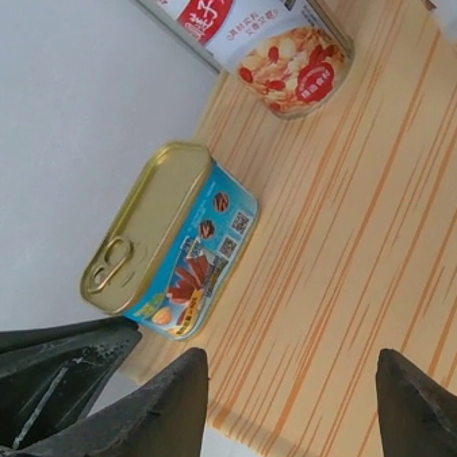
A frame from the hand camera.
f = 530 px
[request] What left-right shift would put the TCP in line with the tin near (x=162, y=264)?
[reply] Looks like 6.5 cm left.
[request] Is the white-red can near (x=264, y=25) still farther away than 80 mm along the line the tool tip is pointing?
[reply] Yes
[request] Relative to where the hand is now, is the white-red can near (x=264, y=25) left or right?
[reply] I'd say left.
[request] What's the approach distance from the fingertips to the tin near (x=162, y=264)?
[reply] Something like 9.8 cm.
